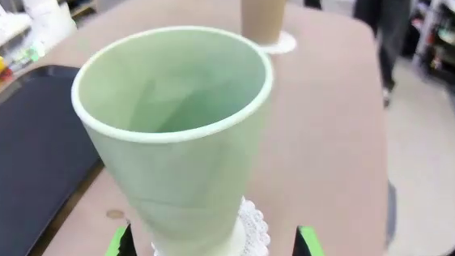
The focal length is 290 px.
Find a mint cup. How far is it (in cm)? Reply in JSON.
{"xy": [174, 142], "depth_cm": 9.6}
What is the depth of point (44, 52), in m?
0.665
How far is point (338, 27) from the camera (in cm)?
52.2
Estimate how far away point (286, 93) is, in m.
0.368
